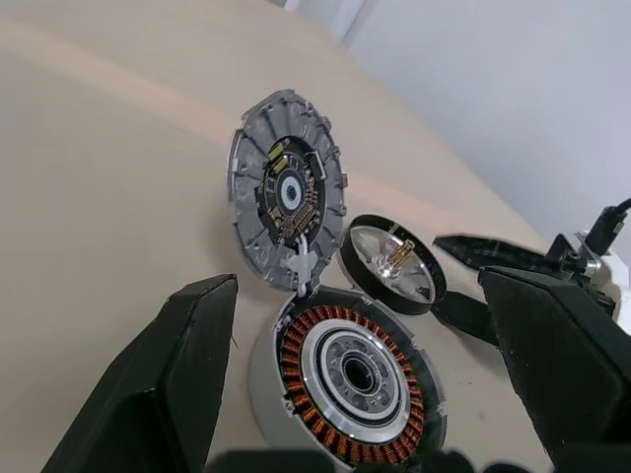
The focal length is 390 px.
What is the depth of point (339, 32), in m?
0.956
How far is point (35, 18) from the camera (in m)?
0.253
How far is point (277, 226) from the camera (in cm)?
17.8
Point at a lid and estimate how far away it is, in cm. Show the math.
Location: (286, 176)
Opposite edges: (287, 90), (287, 290)
Size in pixels = 290 - 90 = 200 px
True size ≈ 9.1 cm
Depth = focal length · true size / size in pixels = 390 · 9.1 / 200 = 17.7 cm
